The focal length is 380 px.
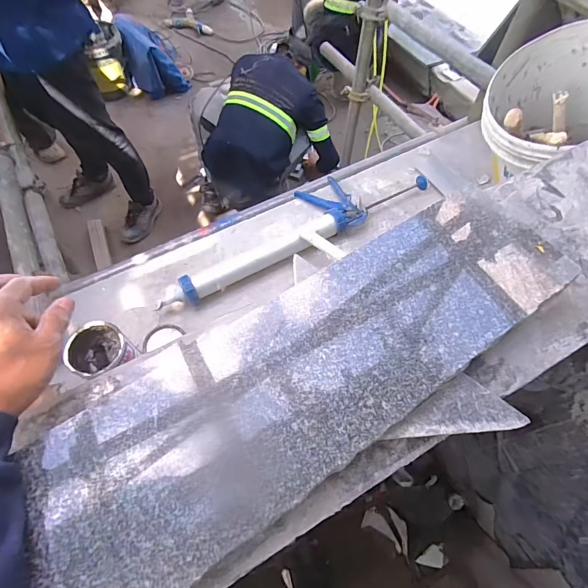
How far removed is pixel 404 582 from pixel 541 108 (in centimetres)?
129.7

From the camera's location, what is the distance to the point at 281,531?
301mm

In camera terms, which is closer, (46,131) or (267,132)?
(267,132)

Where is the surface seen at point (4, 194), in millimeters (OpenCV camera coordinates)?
(-712, -246, 941)

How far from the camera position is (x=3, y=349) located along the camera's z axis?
28.6 cm

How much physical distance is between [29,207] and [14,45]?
0.442m

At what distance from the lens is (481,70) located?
998 mm

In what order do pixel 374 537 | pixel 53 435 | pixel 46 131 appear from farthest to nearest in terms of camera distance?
pixel 46 131 → pixel 374 537 → pixel 53 435

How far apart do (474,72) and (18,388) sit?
1.201 m

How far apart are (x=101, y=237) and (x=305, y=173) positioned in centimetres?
104.5

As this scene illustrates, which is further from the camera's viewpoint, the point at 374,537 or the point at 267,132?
the point at 267,132

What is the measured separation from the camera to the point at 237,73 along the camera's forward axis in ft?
4.764

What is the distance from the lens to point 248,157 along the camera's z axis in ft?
4.678

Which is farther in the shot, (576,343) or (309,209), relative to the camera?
(309,209)

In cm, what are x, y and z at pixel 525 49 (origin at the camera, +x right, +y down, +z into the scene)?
(43.7, -46.0, 72.1)

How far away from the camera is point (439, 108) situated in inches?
81.76

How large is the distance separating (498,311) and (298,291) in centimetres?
19.0

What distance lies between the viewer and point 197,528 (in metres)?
0.270

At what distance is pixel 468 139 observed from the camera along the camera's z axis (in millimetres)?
1051

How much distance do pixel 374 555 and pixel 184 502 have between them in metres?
1.117

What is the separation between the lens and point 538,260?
0.389 m

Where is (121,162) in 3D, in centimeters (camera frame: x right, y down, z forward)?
(-72.1, -54.9, 159.9)

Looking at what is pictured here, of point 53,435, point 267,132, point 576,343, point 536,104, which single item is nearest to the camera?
point 53,435
